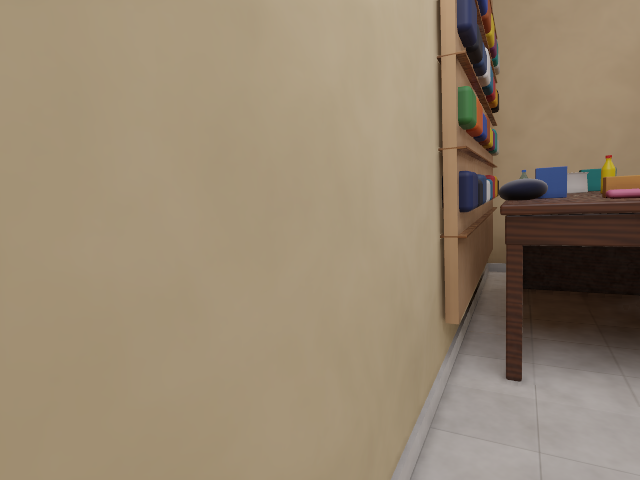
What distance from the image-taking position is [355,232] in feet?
2.918

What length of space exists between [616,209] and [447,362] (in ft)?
3.229

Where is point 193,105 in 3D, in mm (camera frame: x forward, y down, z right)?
(449, -157, -148)

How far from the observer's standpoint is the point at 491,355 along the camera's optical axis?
214.5 centimetres

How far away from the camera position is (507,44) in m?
3.895

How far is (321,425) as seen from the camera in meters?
0.744

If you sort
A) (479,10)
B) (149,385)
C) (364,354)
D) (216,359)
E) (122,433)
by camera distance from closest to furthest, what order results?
(122,433), (149,385), (216,359), (364,354), (479,10)

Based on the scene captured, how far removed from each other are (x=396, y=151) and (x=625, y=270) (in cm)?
298.4

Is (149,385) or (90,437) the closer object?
(90,437)

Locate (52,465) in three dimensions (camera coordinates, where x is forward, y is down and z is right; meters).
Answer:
(0.317, 0.185, -0.220)

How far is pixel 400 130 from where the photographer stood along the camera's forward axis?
3.970ft

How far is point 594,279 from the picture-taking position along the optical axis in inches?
126.03

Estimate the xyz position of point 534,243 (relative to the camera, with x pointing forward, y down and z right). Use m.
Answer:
(1.729, 0.016, 0.962)

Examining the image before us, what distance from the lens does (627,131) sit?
3.548 meters

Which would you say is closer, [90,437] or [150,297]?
[90,437]

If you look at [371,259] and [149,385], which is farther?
[371,259]

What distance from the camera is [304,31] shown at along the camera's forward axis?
676 millimetres

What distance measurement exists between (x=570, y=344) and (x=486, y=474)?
1335 mm

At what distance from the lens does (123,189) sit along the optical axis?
1.218ft

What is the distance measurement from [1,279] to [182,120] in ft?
0.776

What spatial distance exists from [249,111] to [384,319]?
2.397ft

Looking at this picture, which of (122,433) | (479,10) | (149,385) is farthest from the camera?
(479,10)

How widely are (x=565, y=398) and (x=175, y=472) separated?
5.936 ft
